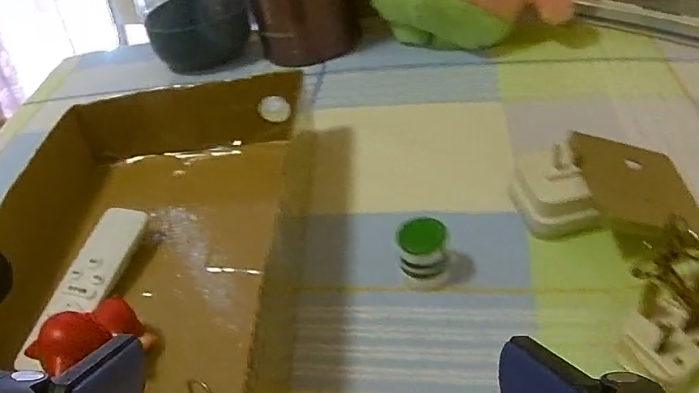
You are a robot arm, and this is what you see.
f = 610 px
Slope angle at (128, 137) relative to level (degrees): 84 degrees
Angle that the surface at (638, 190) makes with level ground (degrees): 19 degrees
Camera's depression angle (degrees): 38 degrees
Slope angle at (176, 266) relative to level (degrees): 0 degrees
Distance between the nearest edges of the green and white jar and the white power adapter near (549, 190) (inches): 2.3 in
